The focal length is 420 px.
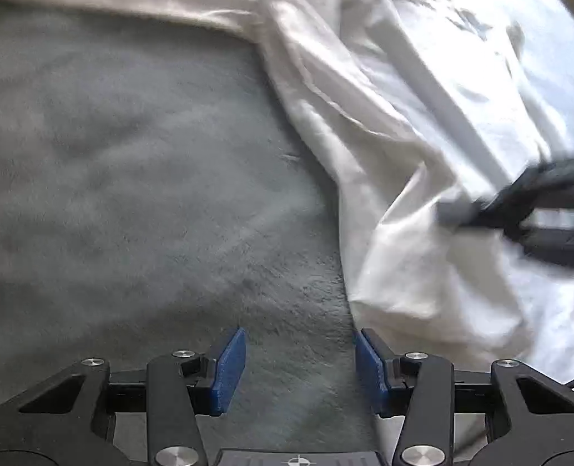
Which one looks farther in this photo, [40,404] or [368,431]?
[368,431]

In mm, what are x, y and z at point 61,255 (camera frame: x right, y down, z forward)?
(-135, 13, 222)

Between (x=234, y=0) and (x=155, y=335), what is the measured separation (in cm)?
32.6

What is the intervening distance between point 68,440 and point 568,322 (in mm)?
433

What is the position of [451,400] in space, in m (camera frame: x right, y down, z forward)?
(0.034, 0.035, 0.078)

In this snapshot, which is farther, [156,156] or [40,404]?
[156,156]

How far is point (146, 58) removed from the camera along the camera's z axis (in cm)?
31.4

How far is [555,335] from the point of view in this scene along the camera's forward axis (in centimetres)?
32.8

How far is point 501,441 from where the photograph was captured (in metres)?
0.059

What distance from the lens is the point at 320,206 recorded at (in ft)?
0.995

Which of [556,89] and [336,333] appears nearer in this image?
[336,333]

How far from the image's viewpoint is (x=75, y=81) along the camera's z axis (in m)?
0.279

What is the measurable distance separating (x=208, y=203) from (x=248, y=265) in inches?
1.95

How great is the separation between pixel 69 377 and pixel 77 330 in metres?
0.137

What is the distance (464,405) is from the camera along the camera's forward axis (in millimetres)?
90

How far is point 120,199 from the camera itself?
0.252 m

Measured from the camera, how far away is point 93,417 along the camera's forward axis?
71mm

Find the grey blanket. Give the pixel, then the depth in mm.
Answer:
[49, 163], 244 mm
